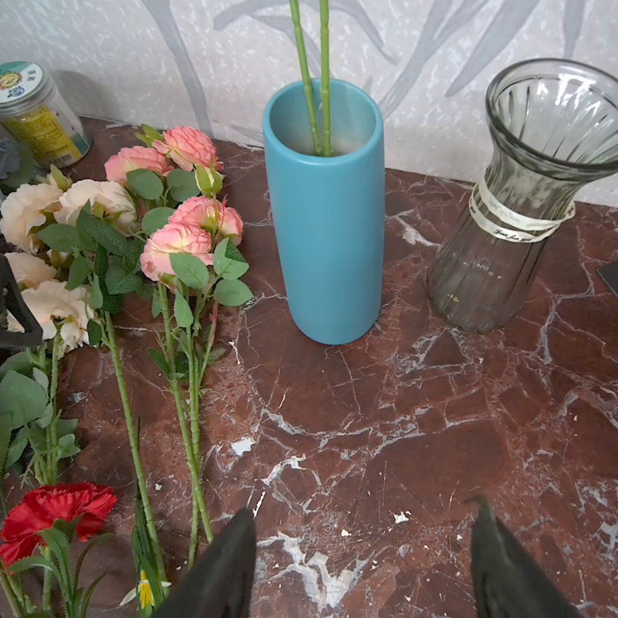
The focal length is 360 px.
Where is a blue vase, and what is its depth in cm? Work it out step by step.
Location: (327, 220)
Edge pixels: (273, 216), (384, 208)
Apparent size = √((384 − 273)² + (216 − 208)²) = 111 px
Real size ≈ 7.7 cm
Distance = focal length × real size / apparent size = 360 × 7.7 / 111 = 25.0 cm
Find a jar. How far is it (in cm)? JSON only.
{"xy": [29, 112], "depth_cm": 42.6}
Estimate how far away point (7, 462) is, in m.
0.32
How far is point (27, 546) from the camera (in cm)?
26.3
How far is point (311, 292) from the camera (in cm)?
30.0
